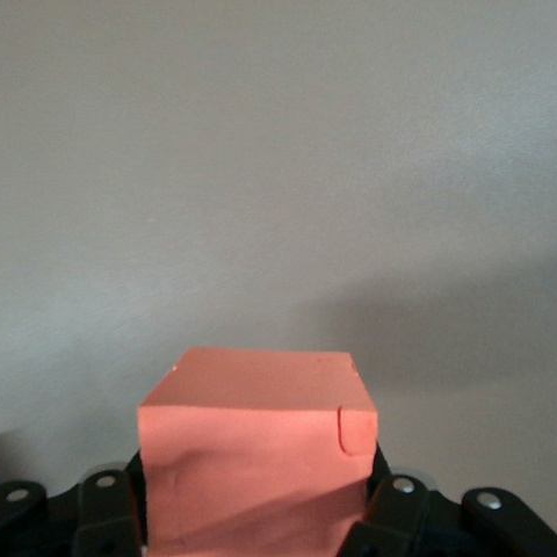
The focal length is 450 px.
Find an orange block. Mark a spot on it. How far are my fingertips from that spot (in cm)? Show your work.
Where the fingertips would meet: pixel (265, 453), depth ≈ 16.4 cm
Orange block: pixel (258, 438), depth ≈ 11.4 cm
Forward = object depth − fingertip depth = 11.4 − 16.4 = -5.0 cm
Right of the fingertips ≈ 0.1 cm
Down from the fingertips ≈ -2.3 cm
Straight-line distance = √(forward² + right² + down²) = √((-5.0)² + 0.1² + (-2.3)²) = 5.5 cm
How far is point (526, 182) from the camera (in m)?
0.243
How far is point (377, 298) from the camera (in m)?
0.255
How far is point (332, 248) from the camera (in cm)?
25.5
